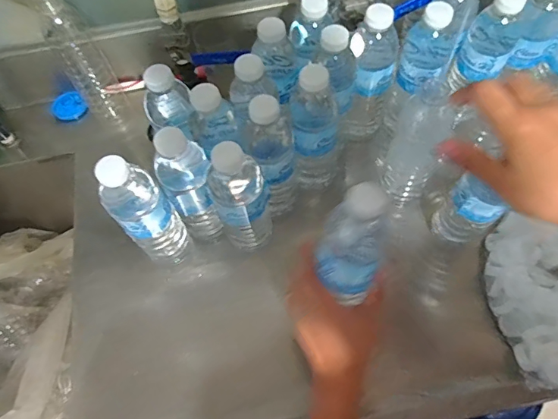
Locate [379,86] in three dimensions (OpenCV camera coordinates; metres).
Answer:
(0.131, -0.160, 0.567)

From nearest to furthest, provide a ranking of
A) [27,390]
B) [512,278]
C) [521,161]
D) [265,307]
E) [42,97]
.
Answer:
[521,161]
[27,390]
[512,278]
[265,307]
[42,97]

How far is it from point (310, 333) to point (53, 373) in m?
0.31

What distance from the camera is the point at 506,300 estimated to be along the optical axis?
51.7 centimetres

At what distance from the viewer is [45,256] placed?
2.562 ft

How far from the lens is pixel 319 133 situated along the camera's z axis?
515mm

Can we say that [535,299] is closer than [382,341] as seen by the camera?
Yes

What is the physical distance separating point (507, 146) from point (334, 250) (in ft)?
0.53

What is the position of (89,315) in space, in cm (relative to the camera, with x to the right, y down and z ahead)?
(-25.0, 14.0, 57.0)

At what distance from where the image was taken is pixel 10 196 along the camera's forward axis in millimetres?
766

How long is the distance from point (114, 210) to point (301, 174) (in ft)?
0.83

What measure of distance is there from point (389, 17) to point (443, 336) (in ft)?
1.43

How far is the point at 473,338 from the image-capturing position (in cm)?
59.9

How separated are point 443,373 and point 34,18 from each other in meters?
0.85

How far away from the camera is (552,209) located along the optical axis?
311 millimetres

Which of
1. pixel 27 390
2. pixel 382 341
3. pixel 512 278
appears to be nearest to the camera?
pixel 27 390

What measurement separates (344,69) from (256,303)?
1.070ft

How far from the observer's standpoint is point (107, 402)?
1.734ft

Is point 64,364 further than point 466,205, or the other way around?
point 64,364

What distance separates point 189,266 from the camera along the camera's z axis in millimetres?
606

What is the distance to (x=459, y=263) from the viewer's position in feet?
1.95

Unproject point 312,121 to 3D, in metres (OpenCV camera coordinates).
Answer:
(0.040, -0.102, 0.509)

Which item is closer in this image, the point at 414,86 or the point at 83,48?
the point at 414,86
